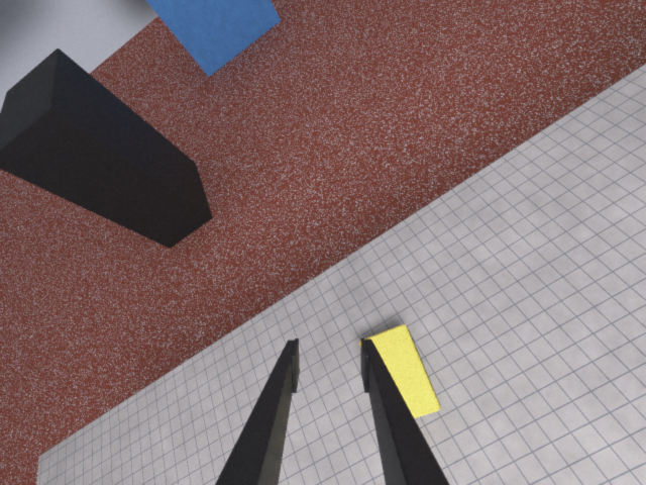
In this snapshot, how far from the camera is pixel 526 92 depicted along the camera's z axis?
131.7 centimetres

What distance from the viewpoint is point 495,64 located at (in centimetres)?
143.8

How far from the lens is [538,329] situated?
33.9cm

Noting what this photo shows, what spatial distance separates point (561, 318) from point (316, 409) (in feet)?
1.009

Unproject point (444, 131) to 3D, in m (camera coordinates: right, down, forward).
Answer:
(0.557, -0.506, 1.398)

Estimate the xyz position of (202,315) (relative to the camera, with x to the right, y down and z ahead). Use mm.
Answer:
(-600, 364, 1517)

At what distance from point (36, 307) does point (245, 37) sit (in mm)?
2463

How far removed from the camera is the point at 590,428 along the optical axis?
0.292m

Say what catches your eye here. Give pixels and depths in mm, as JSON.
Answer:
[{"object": "sponge", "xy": [407, 369], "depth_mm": 348}]

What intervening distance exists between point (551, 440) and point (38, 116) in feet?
5.201

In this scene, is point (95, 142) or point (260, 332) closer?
point (260, 332)

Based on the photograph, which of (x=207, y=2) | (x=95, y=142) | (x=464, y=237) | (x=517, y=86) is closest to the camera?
(x=464, y=237)

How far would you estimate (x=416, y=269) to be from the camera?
418mm

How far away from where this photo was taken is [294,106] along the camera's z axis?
1890 mm

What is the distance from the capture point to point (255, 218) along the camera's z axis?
1638mm

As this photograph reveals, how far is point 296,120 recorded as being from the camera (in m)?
1.829

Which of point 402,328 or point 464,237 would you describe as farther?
point 464,237

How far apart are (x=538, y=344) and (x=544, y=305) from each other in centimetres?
4.4
